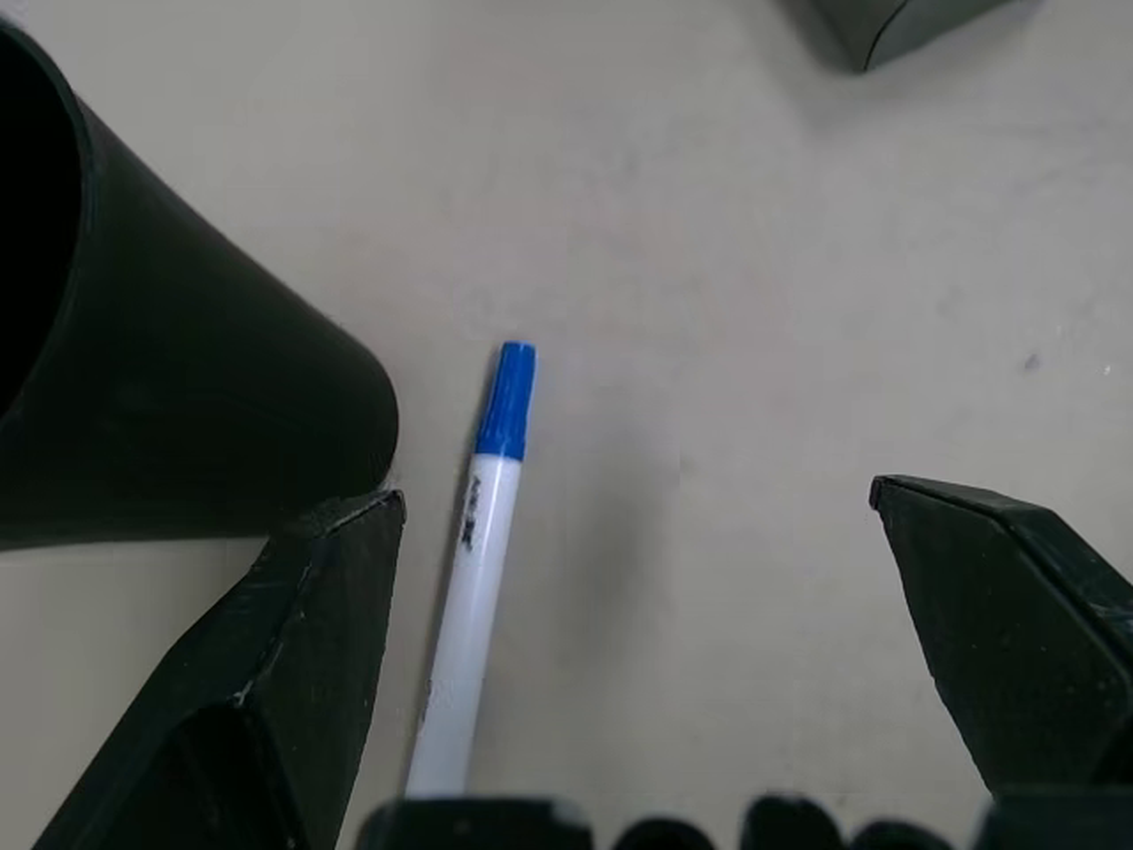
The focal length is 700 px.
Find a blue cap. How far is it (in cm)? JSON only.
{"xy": [501, 434], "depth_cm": 18.0}
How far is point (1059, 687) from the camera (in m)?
0.066
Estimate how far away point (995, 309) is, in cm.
17.7
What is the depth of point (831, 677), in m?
0.166
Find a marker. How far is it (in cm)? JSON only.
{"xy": [443, 751], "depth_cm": 17.3}
